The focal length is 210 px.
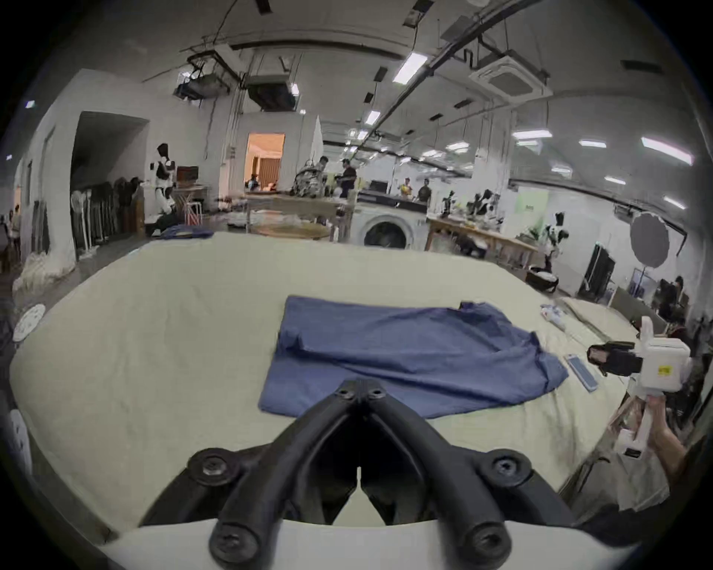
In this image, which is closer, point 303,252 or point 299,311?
point 299,311

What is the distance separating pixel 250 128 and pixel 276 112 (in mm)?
874

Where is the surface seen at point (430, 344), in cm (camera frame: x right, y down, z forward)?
(15.6, 12.5, 41.8)

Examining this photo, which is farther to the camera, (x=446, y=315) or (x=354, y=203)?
(x=354, y=203)

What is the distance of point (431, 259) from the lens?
1.063 m

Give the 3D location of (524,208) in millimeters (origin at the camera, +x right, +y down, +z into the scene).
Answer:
(4261, -1969, 4039)

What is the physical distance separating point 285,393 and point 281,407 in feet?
0.077

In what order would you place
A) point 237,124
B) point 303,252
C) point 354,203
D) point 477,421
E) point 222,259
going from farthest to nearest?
point 237,124
point 354,203
point 303,252
point 222,259
point 477,421

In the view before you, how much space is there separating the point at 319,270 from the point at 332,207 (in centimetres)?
103.5

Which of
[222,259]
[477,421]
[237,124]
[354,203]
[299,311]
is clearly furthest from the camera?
[237,124]

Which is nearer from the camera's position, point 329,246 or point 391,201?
point 329,246

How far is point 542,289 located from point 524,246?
205.4cm

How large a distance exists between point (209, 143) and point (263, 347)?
6569mm

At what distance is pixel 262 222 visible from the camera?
1912 millimetres

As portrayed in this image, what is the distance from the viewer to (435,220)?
1.630 m

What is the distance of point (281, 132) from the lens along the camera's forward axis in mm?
4821

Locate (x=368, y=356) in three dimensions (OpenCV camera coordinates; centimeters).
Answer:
(2.0, 12.4, 35.8)

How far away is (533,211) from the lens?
12.117ft

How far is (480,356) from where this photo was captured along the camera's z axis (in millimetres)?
396

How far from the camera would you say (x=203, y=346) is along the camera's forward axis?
0.971 ft

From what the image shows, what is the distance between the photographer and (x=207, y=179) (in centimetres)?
433.4

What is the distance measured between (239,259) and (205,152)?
611.8 cm

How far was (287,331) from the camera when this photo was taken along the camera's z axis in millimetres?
378
